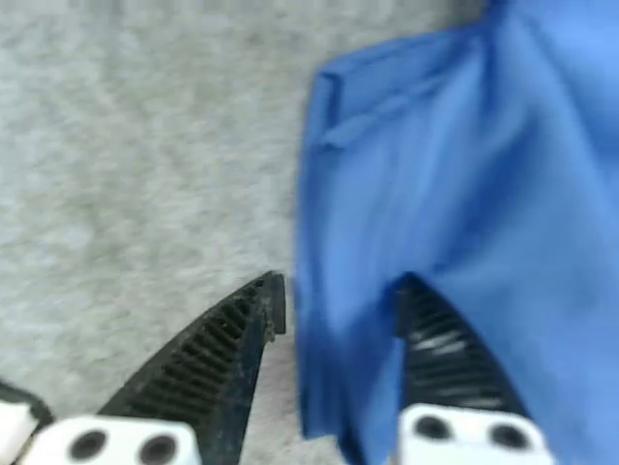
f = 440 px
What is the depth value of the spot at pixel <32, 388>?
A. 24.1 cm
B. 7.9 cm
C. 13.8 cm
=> C
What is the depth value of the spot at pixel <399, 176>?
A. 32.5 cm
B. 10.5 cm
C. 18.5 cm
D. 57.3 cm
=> B
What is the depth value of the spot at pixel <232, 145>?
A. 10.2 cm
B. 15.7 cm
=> A
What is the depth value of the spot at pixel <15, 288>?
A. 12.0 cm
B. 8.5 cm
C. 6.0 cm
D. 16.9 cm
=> A
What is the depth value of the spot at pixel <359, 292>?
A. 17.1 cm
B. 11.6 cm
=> B
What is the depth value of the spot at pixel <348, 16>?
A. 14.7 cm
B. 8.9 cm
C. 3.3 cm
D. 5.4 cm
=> B
